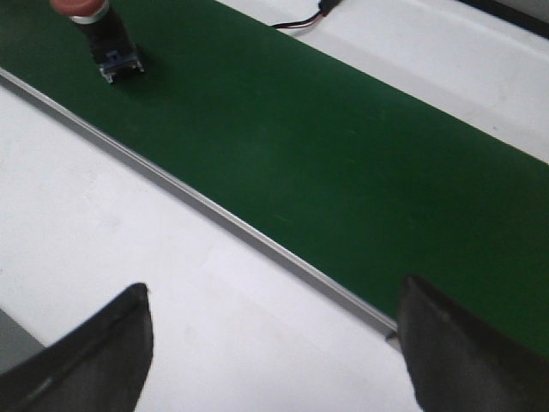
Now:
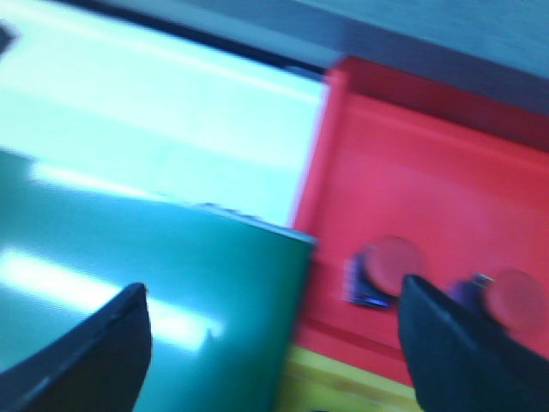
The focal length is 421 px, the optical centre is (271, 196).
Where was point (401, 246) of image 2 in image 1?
out of view
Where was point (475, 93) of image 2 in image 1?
out of view
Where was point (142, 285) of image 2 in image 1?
on the gripper
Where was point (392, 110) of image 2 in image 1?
out of view
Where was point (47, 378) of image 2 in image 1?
on the gripper
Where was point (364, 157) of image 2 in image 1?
out of view
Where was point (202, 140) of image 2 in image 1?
[512, 112]
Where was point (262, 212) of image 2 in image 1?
out of view
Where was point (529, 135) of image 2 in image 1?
out of view
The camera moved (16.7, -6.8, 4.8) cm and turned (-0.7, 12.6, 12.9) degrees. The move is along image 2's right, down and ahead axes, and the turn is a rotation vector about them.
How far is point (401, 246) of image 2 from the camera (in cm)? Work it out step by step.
Same point in image 1: out of view, so can't triangulate
Depth: about 27.0 cm
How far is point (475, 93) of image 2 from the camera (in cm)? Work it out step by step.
Same point in image 1: out of view, so can't triangulate
Depth: about 34.6 cm
